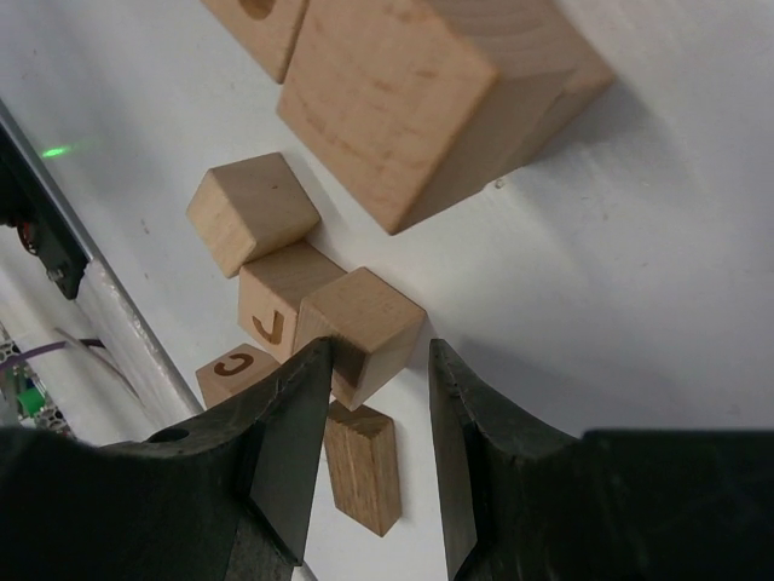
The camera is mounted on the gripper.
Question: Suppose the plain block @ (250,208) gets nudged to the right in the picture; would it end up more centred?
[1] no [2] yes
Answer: [2] yes

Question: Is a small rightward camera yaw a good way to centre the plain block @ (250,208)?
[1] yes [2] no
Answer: [2] no

